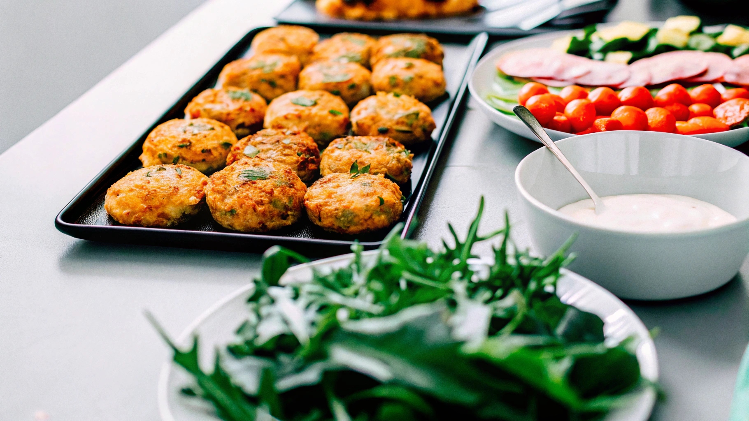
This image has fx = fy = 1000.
How far from the metal spoon at x=557, y=153 is pixel x=445, y=176?
A) 0.129 m B) 0.092 m
A
What's the depth to the black baking tray at x=294, y=235?
A) 0.348 m B) 0.682 m
B
camera to the metal spoon distance pls
A) 6.748 m B) 3.086 m C) 1.411 m D) 0.646 m
D
Could you estimate how far the food on background tray at x=157, y=196 is from the camera?
A) 1.509 m B) 0.690 m C) 7.228 m D) 3.303 m
B
Guess how far pixel x=100, y=353 is from the lens.
A) 0.597 m B) 0.275 m
A
Nearer to camera: pixel x=304, y=219, or pixel x=649, y=302?
A) pixel x=649, y=302 B) pixel x=304, y=219
A
Give the 3D distance separating the white dipping sauce at x=650, y=214 and the food on background tray at x=157, y=196.
A) 0.971 m B) 0.564 m C) 1.671 m D) 0.328 m
D
The white dipping sauce is how far from the camera?
A) 0.216 m B) 0.603 m C) 0.304 m D) 0.428 m
B
